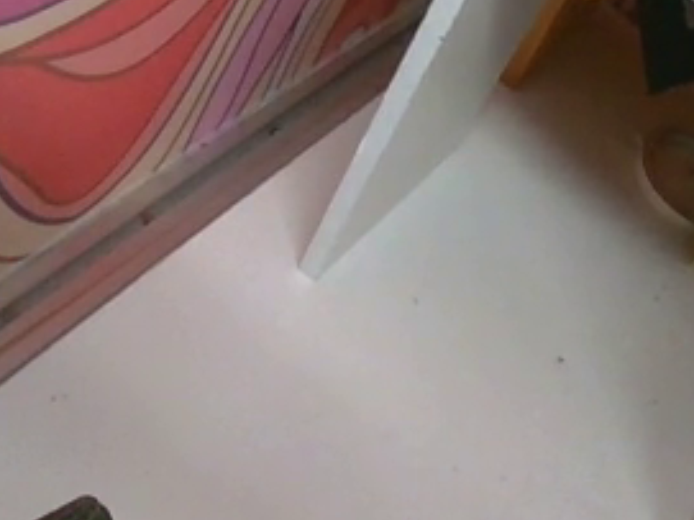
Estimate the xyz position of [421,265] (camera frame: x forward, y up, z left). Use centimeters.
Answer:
(55.6, -0.4, -4.1)

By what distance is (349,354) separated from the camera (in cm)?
50.4

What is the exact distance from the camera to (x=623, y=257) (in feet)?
2.025

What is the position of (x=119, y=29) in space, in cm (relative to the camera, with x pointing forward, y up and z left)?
(46.3, 9.8, 9.7)

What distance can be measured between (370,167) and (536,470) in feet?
0.573

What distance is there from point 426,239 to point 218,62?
0.146 m

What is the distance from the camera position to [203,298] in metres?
0.495

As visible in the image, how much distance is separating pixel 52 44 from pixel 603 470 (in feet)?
1.080

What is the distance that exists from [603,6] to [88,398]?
1.680 feet

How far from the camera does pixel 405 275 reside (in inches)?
21.54

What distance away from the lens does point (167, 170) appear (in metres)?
0.599

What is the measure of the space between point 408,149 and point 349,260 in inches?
2.97

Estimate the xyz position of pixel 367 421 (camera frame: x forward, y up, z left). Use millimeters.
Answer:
(484, -78, -10)

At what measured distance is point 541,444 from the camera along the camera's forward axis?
0.510 m

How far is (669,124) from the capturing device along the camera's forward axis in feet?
2.352

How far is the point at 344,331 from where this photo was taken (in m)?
0.511

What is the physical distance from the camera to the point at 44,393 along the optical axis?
438mm
